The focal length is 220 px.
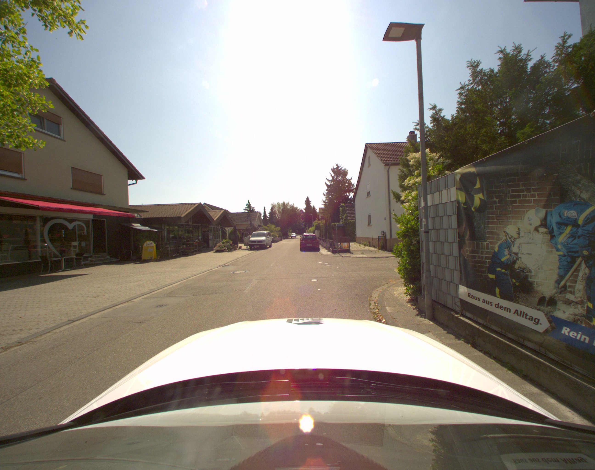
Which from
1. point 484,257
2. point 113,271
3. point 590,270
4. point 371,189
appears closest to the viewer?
point 590,270

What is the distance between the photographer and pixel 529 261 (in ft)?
7.20

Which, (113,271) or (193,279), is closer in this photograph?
(193,279)

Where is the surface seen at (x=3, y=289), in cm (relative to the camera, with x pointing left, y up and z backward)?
(1058, -194, -791)

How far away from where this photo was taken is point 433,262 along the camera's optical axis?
12.5 ft

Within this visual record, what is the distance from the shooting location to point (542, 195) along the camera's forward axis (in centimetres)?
206

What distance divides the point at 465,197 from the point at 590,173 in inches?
50.6

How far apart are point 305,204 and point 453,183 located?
226 feet

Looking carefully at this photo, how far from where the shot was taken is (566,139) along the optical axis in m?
1.83

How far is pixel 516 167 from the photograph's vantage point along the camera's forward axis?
227 centimetres

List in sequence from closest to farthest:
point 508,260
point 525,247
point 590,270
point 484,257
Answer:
point 590,270 < point 525,247 < point 508,260 < point 484,257

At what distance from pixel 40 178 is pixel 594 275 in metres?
18.3

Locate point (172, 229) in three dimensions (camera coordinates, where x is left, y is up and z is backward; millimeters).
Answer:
(13533, 404, -23228)

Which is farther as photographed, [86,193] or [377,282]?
[86,193]

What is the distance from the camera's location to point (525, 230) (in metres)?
2.22

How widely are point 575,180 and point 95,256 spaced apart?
19959 mm

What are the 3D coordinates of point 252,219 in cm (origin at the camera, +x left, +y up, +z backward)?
(892, 250, -4052)

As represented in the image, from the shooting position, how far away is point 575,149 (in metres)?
1.78

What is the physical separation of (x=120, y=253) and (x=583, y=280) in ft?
67.1

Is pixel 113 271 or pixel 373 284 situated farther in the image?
pixel 113 271

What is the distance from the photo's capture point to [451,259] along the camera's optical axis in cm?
334

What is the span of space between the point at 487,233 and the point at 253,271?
830 cm

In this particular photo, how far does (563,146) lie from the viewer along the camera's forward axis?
1.87m
